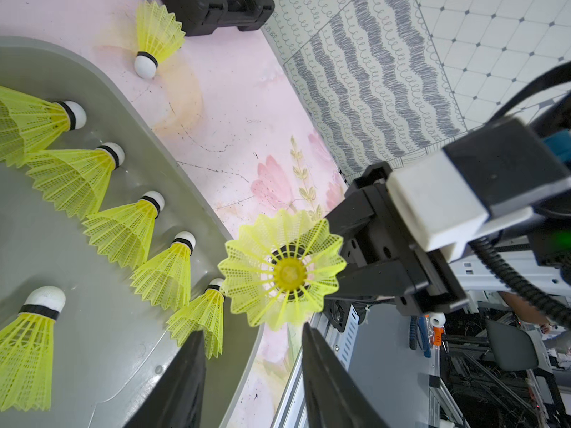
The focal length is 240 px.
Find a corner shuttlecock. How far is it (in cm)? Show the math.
Location: (279, 269)
Opposite edges: (224, 283), (339, 254)
Apparent size = √((339 − 224)² + (283 − 254)²) = 119 px
Actual size ≈ 6.8 cm
Depth = focal length × actual size ÷ apparent size = 240 × 6.8 ÷ 119 = 13.7 cm
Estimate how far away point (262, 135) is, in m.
0.464
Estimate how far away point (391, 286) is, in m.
0.150
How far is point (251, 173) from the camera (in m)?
0.420
